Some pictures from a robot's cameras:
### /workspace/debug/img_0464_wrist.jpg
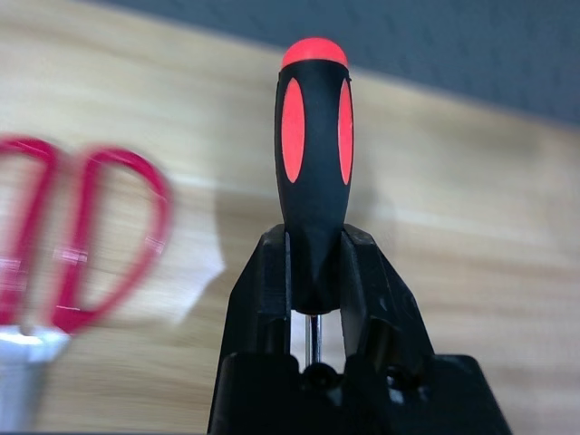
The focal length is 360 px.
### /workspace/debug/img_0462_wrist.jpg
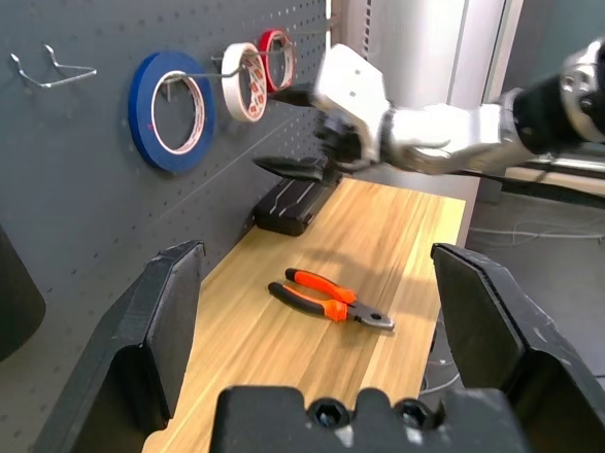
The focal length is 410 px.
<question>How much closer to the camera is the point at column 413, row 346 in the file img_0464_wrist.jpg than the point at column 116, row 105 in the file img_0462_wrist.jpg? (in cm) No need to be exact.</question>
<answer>27 cm</answer>
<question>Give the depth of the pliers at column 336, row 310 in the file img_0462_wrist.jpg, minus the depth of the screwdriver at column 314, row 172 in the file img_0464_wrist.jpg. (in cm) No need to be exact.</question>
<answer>34 cm</answer>
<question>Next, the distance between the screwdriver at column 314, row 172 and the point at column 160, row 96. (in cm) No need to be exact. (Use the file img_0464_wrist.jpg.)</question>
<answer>13 cm</answer>
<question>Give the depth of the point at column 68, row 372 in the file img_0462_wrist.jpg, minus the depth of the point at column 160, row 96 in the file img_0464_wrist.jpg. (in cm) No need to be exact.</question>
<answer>15 cm</answer>
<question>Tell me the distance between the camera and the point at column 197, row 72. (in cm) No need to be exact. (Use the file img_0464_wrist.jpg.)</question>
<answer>21 cm</answer>
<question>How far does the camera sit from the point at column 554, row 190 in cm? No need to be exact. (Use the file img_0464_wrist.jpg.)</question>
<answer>26 cm</answer>
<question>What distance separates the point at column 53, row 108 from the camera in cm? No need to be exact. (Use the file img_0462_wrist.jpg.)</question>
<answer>30 cm</answer>
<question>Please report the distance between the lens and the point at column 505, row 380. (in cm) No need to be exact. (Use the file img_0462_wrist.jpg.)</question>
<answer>8 cm</answer>
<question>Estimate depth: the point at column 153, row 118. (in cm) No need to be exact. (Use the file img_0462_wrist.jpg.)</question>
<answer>38 cm</answer>
